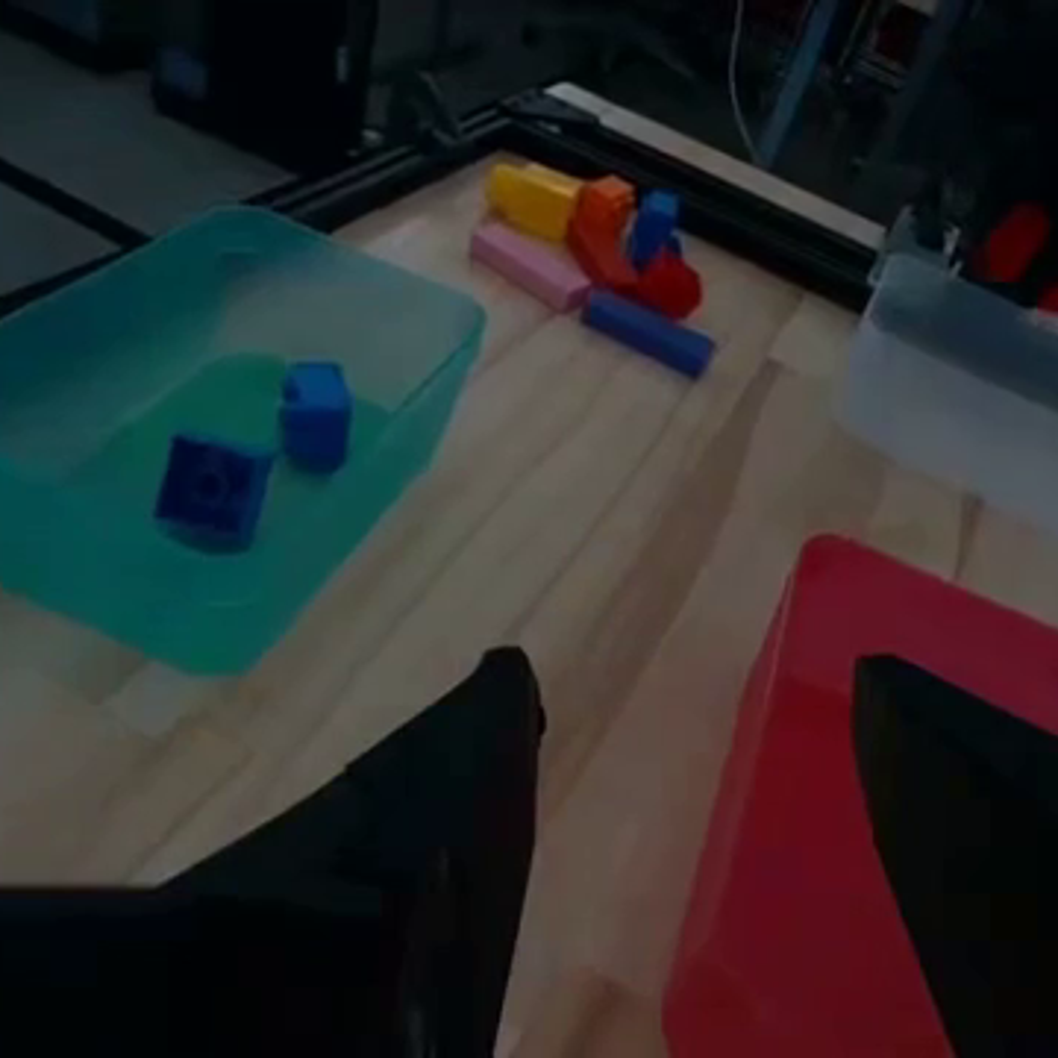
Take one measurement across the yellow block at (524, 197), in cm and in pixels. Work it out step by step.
Actual size ~ 5.5 cm
Edge pixels: (489, 187), (571, 212)
Apparent size = sqrt((571 - 489)**2 + (212 - 187)**2) = 86 px
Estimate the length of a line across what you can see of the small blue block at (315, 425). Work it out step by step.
Actual size ~ 4.5 cm
Edge pixels: (315, 362), (315, 471)
Apparent size = 471 - 362 = 109 px
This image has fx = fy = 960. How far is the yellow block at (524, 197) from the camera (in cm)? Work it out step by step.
Depth = focal length * actual size / apparent size = 960 * 5.5 / 86 = 61.4 cm
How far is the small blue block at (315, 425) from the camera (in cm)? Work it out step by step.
Depth = focal length * actual size / apparent size = 960 * 4.5 / 109 = 39.6 cm
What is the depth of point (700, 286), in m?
0.583
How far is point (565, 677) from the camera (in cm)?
35.6
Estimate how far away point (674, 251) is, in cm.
60.0
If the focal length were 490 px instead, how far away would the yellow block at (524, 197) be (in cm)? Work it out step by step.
Depth = focal length * actual size / apparent size = 490 * 5.5 / 86 = 31.3 cm
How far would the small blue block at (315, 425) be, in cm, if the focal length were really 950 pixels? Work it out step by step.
Depth = focal length * actual size / apparent size = 950 * 4.5 / 109 = 39.2 cm
